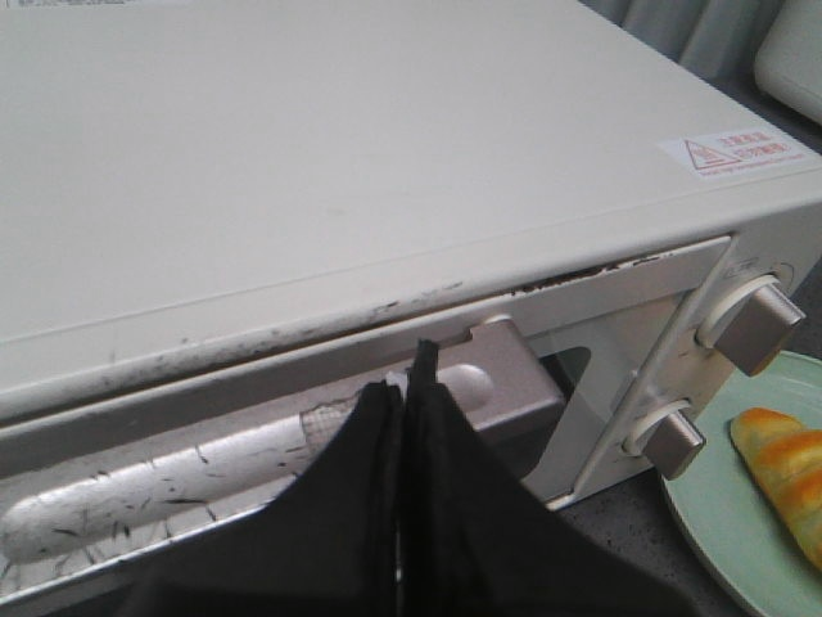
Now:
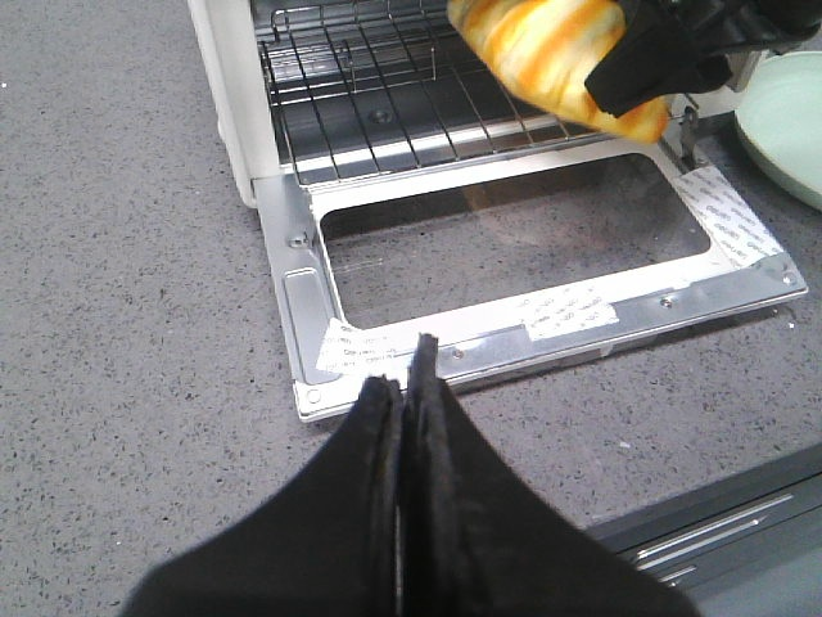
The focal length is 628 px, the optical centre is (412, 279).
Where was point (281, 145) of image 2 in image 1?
out of view
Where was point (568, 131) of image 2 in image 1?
hidden
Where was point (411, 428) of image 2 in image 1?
on the gripper
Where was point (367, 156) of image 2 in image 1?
out of view
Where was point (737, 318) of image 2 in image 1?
out of view
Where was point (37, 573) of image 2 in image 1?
out of view
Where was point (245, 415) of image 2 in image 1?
out of view
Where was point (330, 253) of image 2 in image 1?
out of view
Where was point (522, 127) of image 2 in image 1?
hidden
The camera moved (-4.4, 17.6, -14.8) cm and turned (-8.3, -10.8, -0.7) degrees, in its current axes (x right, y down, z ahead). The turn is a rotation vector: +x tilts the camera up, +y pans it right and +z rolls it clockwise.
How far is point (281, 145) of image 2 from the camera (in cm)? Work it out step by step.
Same point in image 1: out of view, so can't triangulate
Depth: about 40.0 cm
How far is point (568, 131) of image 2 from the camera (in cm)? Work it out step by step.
Same point in image 1: hidden, so can't triangulate
Depth: about 41.7 cm
